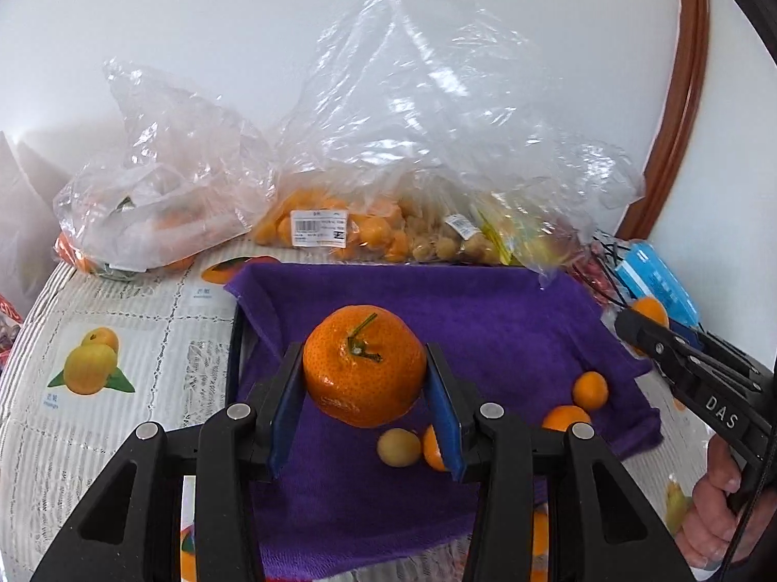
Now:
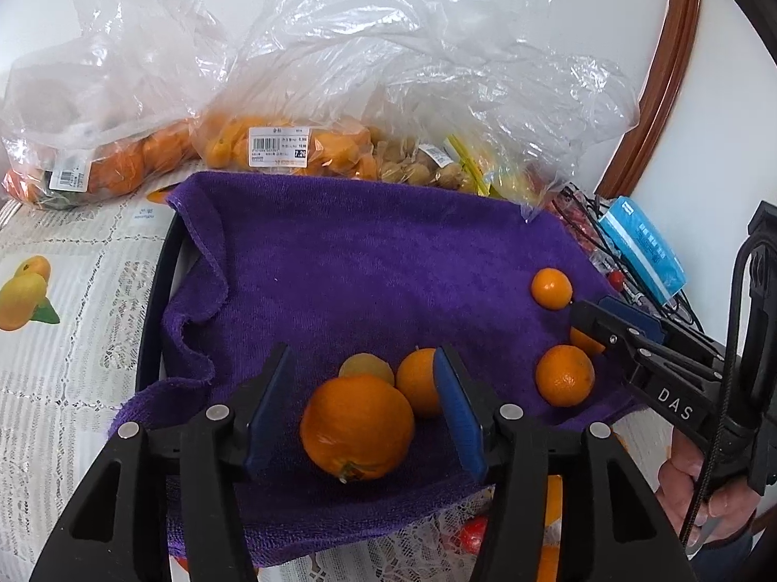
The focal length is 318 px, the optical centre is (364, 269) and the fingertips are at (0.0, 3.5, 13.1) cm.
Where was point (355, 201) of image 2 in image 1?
[388, 283]
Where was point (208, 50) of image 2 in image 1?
[252, 159]
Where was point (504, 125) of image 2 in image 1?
[521, 206]
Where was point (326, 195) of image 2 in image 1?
[363, 280]
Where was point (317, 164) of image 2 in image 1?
[354, 244]
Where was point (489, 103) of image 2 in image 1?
[506, 188]
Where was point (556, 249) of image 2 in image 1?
[570, 309]
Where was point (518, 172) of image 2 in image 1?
[535, 243]
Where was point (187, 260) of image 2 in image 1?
[248, 343]
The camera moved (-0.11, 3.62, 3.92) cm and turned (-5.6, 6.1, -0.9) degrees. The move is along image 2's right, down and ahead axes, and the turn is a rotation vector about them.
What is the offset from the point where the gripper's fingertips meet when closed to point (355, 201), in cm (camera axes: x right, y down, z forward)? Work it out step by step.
Same point in image 1: (388, 283)
Lens distortion: small
Corrected for the turn = (388, 283) rotated by (5.6, -6.1, 0.9) degrees = (354, 252)
Parallax in y = 252 - 201 = 51 px
Pixels from centre = 252 - 269 = -17 px
Depth = (focal length · move down - pixels from centre · move ahead) / parallax = (318 · 3.62 - (-17) · 3.92) / 51 = (1151.16 - (-66.64)) / 51 = 1217.8 / 51 = 23.9 cm
Right of the camera ≈ -0.6 cm
Down from the camera ≈ -5.3 cm
Offset = (right, down, depth) - fingertips = (-0.6, -5.3, 23.9) - (0.0, 3.5, 13.1) = (-0.6, -8.8, 10.8) cm
Between the fingers? no
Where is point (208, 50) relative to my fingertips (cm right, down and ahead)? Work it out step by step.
Same point in image 1: (252, 159)
Lens distortion: too large to triangulate
Depth by eye ≈ 13.1 cm
Right of the camera ≈ -8.8 cm
Down from the camera ≈ -12.4 cm
Offset = (right, down, depth) - fingertips = (-8.8, -12.4, 13.1) - (0.0, 3.5, 13.1) = (-8.8, -15.9, 0.0) cm
Between the fingers? no
